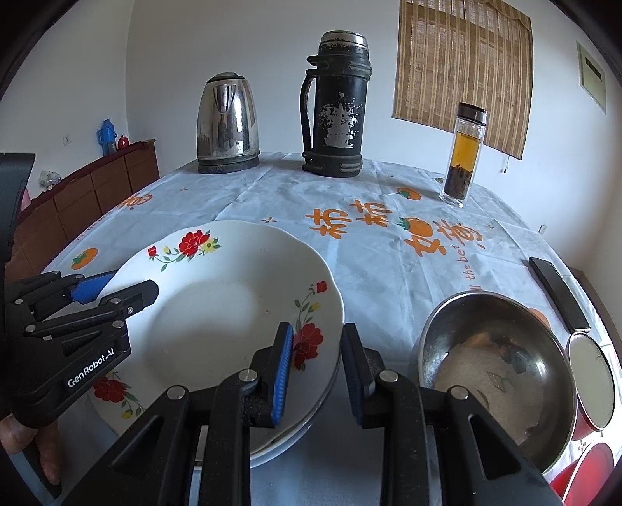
**Question:** does pixel (386, 315) exceed 40 cm in distance from the camera
**Answer:** No

**Question:** How far into the scene is pixel (388, 294), counting from the camera?
**Answer:** 21.4 cm

**Question:** please estimate depth for pixel (292, 112)
**Answer:** 148.0 cm

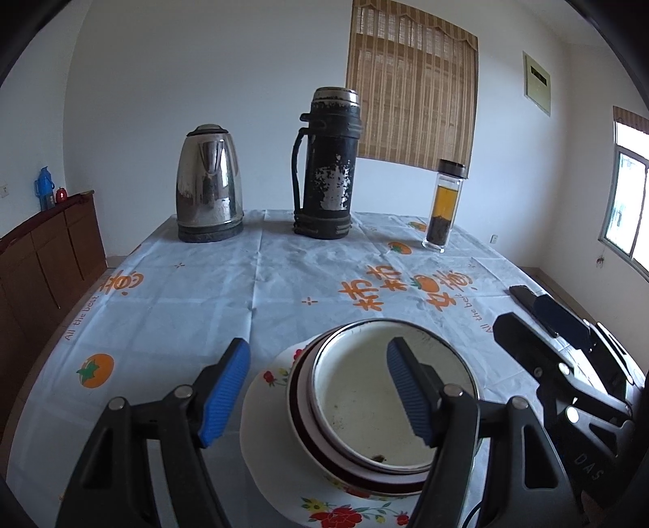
**Question:** does pixel (288, 489) exceed 20 cm in distance from the camera
**Answer:** No

**Question:** How far into the scene is pixel (514, 201), counting from the camera?
**Answer:** 191.3 cm

**Question:** please estimate depth for pixel (143, 283)
**Answer:** 33.3 cm

